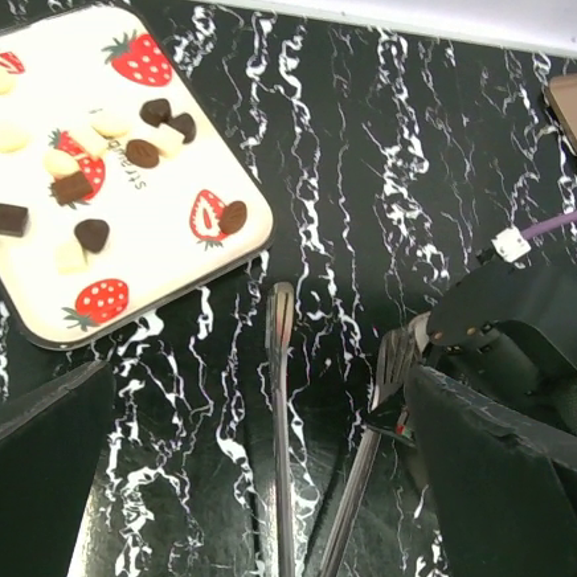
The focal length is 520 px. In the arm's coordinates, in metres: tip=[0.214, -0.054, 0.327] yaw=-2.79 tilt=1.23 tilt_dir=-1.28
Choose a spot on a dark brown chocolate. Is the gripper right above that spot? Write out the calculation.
Dark brown chocolate: pixel (9, 220)
Where the gripper would land: (203, 466)
Gap right in the image ≈ -0.189 m
Gap up in the image ≈ 0.210 m
Image right, in the arm's axes = (cos(yaw), sin(yaw)) = (cos(-2.79), sin(-2.79)) = (-0.939, -0.344)
Image up, in the arm's axes = (-sin(yaw), cos(yaw)) = (0.344, -0.939)
Move = gap right × image right + gap up × image up = -0.189 × (-0.939, -0.344) + 0.210 × (0.344, -0.939) = (0.250, -0.132) m
Target = tip + move = (0.214, -0.054) + (0.250, -0.132) = (0.464, -0.186) m
Length of the move = √(0.250² + (-0.132)²) = 0.283 m
Lined up (within 0.02 m)? 0.283 ≥ 0.02, so no
